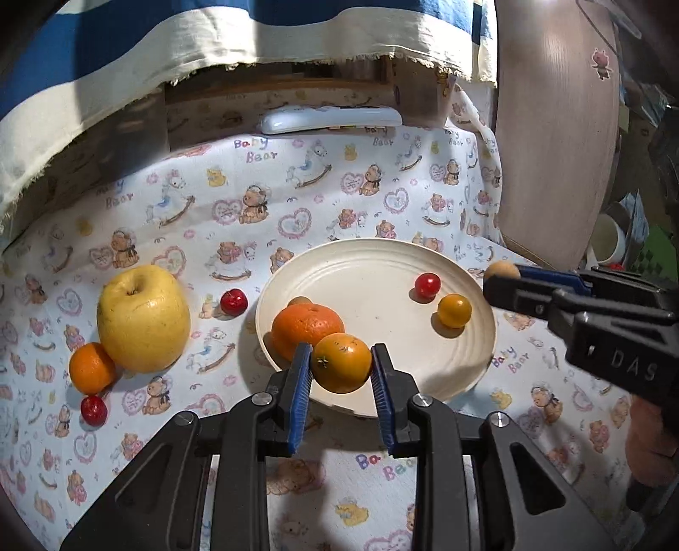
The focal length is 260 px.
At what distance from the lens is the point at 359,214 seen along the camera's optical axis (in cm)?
29.1

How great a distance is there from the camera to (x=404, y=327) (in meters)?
0.210

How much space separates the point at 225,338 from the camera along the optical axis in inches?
8.20

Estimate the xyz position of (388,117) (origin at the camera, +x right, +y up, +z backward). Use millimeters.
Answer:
(50, 166, -220)

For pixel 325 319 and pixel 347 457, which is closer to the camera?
pixel 347 457

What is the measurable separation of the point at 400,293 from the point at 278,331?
0.415ft

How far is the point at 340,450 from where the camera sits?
0.450ft

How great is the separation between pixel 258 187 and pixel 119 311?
15.7 cm

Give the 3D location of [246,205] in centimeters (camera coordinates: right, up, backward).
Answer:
(-8.4, 7.1, -21.9)

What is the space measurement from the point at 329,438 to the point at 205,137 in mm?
306

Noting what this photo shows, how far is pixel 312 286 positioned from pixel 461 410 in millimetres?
167

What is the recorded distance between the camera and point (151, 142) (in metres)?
0.161

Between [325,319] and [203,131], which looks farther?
[203,131]

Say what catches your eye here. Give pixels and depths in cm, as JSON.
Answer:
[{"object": "small orange", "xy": [342, 363], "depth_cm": 9.9}, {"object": "cream plate", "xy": [381, 271], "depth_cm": 26.4}, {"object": "yellow apple", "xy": [141, 317], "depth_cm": 14.4}, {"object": "red cherry tomato", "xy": [427, 285], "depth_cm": 22.8}, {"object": "yellow cherry tomato", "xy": [454, 311], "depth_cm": 19.6}]

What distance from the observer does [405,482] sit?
11.7cm

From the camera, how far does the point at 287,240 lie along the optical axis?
0.861 ft

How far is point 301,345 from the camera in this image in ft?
0.366

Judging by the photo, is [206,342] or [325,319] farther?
[206,342]
